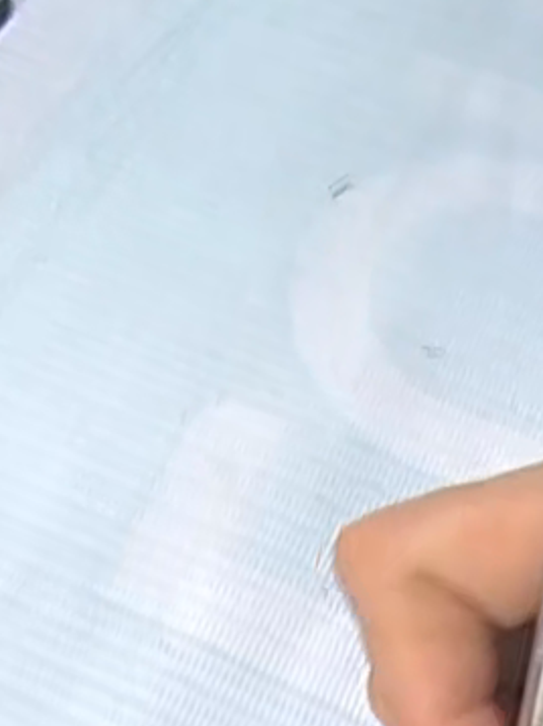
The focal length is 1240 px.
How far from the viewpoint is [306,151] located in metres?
0.285

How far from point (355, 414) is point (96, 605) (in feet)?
0.205

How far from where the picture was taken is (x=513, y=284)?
266mm

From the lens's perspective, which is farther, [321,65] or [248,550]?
[321,65]

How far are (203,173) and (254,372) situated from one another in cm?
5.3

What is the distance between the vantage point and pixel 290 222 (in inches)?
10.69

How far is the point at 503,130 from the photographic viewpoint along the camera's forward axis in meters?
0.295

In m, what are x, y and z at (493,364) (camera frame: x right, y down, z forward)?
(0.045, 0.000, 0.253)

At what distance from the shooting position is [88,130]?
283 millimetres

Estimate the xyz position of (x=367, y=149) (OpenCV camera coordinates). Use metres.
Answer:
(0.022, -0.050, 0.287)

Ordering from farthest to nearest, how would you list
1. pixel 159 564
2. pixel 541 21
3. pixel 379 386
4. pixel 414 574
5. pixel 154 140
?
pixel 541 21 > pixel 154 140 > pixel 379 386 > pixel 159 564 > pixel 414 574

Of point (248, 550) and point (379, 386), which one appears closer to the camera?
point (248, 550)

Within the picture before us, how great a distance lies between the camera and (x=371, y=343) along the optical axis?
253 millimetres

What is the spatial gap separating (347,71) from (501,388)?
9.6 centimetres

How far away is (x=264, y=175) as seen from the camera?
10.90 inches

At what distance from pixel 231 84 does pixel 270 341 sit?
0.074 meters

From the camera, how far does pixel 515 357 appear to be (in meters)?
0.254

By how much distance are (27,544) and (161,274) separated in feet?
0.219

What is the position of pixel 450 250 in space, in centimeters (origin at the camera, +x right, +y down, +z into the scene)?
(3.9, -2.5, 27.1)

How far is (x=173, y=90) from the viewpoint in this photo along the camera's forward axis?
0.956 ft

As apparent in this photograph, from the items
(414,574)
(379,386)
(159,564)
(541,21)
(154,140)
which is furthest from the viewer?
(541,21)

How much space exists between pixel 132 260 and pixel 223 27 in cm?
7.9
